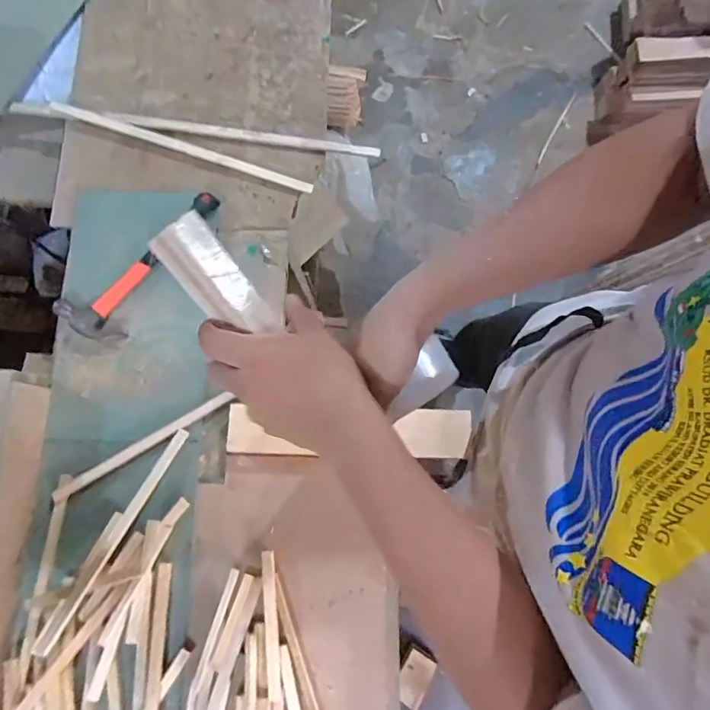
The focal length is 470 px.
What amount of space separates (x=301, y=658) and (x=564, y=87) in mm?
1931

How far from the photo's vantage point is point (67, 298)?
0.661 metres

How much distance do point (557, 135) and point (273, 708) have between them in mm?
1702

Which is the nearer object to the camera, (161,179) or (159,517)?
(159,517)

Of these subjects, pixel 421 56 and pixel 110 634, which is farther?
pixel 421 56

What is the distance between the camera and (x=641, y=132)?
0.310 metres

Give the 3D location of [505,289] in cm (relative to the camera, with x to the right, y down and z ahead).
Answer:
(12.2, -5.3, 38.0)

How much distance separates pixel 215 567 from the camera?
0.598 metres

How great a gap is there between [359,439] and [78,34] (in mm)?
898

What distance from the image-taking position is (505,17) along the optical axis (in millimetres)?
1646

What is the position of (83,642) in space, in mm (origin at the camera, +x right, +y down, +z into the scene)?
(-325, 344, 561)

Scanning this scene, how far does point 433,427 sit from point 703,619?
413 mm

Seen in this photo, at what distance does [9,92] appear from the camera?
2.633 ft

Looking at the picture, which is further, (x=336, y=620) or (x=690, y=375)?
(x=336, y=620)

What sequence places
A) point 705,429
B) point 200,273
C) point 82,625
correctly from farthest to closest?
point 82,625 > point 200,273 > point 705,429

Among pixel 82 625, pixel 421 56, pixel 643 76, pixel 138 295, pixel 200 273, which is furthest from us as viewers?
pixel 421 56

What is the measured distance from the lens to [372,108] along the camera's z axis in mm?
1648

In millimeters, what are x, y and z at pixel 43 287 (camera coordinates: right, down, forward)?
(-740, -160, 1113)

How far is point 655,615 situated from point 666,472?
0.068 meters

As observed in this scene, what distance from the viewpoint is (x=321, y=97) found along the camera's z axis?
760 mm

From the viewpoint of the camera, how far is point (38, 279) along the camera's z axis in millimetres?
1109

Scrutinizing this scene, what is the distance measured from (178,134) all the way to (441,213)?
1.018 metres

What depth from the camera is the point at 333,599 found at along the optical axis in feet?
1.913
